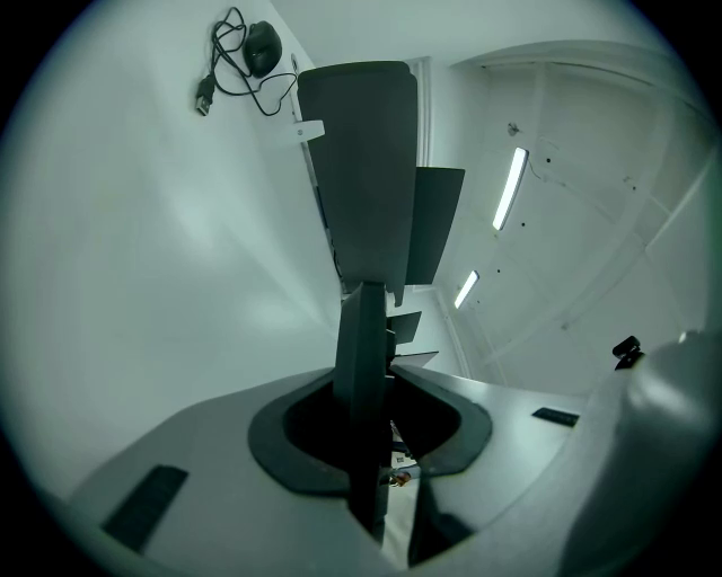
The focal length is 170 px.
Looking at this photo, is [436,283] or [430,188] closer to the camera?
[430,188]

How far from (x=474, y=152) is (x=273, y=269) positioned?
388.0 centimetres

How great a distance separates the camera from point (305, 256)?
0.313 m

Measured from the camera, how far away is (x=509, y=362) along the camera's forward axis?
8.969 feet

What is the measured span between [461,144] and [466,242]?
2104mm

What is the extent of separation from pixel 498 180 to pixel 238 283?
12.501ft

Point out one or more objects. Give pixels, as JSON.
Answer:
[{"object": "keyboard", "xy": [363, 339]}]

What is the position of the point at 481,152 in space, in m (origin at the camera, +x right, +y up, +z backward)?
(2.184, 2.459, -2.321)

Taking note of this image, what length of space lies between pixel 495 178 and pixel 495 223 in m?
1.044

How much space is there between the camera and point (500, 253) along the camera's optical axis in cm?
280.4

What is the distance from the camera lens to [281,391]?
6.7 cm

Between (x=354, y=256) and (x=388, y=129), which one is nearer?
(x=388, y=129)

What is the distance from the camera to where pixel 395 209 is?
1.424ft

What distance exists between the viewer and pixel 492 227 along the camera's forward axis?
2.800m

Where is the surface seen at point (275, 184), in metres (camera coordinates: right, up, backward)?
(-0.124, 0.141, -0.204)

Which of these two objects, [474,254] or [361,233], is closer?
[361,233]

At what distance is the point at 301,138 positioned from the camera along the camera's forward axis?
281 millimetres

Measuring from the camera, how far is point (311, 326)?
1.003 feet
